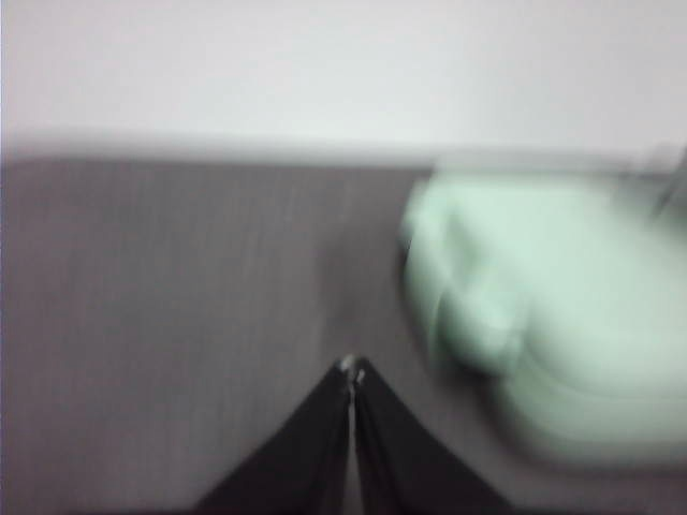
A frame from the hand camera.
Question: distance camera the spot at (576, 252)
Answer in cm. Round it.
Answer: 29

Question: Say which is more distant from the camera: the spot at (429, 249) or the spot at (265, 56).
Answer: spot at (265, 56)

Question: How far is the spot at (265, 56) from the spot at (229, 215), in cm? Round it.
Answer: 27

Question: In this picture, how far from the camera is the spot at (593, 250), in cm? Round it.
Answer: 29

Question: From where this photo was taken, how far away is the spot at (229, 215), in cm? Round it.
Answer: 50

Question: which one is more distant the spot at (408, 20) or the spot at (512, 477)
Answer: spot at (408, 20)

